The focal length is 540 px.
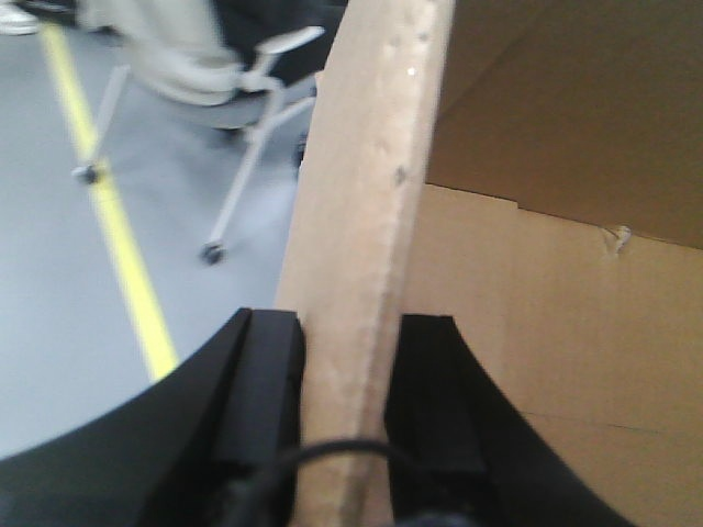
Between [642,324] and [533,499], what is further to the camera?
[642,324]

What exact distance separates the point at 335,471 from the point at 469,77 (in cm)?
19.9

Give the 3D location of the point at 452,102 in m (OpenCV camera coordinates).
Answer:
(0.055, -0.066, 0.262)

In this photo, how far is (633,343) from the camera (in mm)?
349

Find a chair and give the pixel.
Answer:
[247,109]

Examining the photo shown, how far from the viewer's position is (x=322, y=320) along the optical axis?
0.329 ft

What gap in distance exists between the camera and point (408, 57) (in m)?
0.097

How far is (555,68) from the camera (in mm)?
225

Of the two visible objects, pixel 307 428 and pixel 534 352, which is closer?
pixel 307 428

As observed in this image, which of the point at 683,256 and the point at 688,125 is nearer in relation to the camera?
the point at 688,125

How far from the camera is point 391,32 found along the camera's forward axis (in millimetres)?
102

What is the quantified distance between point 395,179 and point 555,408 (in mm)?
287

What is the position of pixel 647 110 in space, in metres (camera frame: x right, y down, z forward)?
(0.139, -0.059, 0.246)

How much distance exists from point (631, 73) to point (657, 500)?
0.252 metres

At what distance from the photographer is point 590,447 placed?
32.3cm

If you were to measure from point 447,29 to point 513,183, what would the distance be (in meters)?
0.242

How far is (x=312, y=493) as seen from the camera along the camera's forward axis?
79 millimetres

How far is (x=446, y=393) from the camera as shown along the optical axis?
0.086 metres
